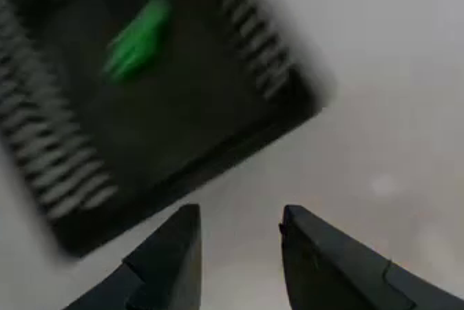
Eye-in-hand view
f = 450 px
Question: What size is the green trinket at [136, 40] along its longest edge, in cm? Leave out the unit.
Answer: 4.2

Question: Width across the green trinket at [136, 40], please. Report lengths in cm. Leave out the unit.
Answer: 1.9

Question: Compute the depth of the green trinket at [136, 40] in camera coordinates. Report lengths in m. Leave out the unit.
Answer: 0.202

